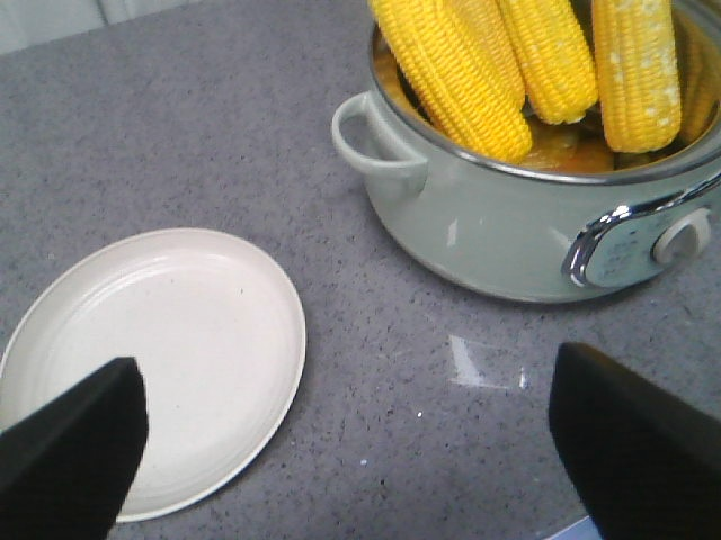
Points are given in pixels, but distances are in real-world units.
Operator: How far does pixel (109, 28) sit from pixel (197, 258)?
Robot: I get 37.9 centimeters.
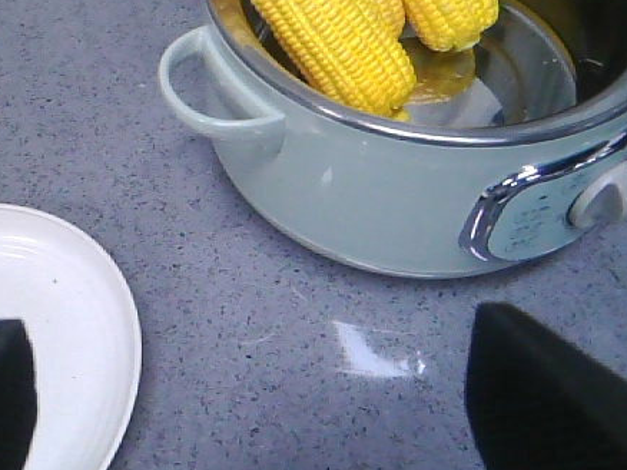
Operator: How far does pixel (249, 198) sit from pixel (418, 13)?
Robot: I get 14.7 centimeters.
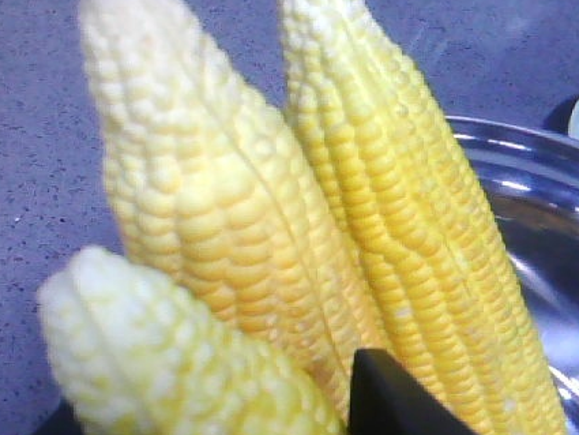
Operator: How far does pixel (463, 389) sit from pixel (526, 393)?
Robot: I get 2.2 centimeters.
